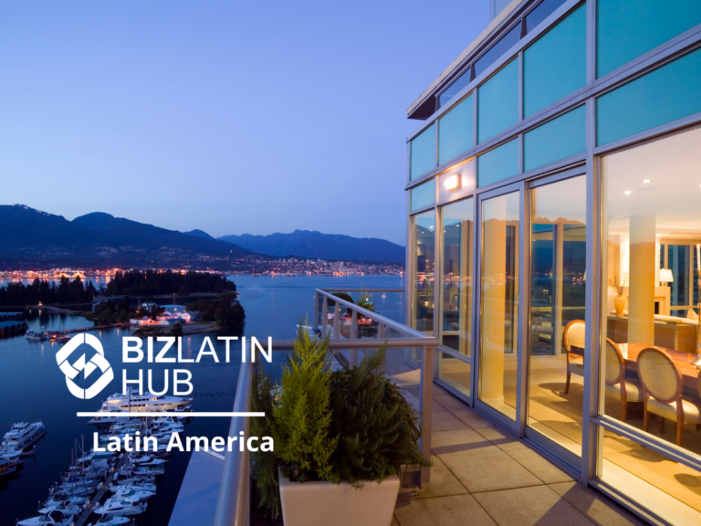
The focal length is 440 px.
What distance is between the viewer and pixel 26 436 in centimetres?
2498

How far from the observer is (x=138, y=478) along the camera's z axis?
21.5 m

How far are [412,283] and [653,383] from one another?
13.9ft

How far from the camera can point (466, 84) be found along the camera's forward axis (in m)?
5.35

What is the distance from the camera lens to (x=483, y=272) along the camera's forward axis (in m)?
4.69

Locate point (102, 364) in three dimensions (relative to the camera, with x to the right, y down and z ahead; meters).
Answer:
(-18.83, 7.73, 33.62)

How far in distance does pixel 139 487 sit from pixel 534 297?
73.7 feet

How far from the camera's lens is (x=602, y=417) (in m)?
2.94

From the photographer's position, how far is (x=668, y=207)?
8.58 ft

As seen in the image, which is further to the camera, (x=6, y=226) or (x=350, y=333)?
(x=6, y=226)

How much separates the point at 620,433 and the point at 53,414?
34866 mm

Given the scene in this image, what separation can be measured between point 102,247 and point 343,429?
55829mm

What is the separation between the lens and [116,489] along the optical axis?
2067cm

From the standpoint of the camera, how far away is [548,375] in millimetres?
3576

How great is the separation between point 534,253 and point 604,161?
102cm

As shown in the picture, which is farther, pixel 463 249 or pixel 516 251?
pixel 463 249

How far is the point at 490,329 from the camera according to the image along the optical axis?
4.52 meters

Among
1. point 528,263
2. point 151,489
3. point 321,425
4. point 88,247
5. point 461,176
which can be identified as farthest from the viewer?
point 88,247

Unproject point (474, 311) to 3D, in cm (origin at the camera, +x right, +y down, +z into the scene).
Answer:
(134, 53, 481)

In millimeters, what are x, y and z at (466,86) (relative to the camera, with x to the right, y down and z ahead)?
(1301, -1974, 4945)

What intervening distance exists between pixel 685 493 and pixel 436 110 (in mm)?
5019

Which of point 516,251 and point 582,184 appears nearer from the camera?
point 582,184

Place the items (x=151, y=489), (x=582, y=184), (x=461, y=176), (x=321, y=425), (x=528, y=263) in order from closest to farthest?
(x=321, y=425), (x=582, y=184), (x=528, y=263), (x=461, y=176), (x=151, y=489)
